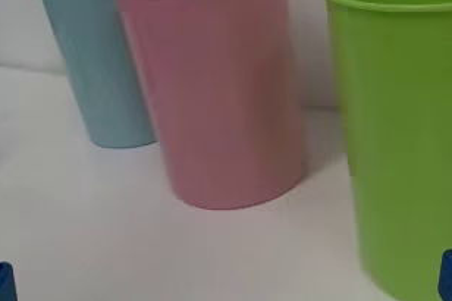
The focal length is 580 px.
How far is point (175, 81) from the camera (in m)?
0.482
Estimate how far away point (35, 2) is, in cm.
92.1
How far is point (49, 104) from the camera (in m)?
0.875
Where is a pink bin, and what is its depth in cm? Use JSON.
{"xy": [214, 57], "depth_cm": 46.0}
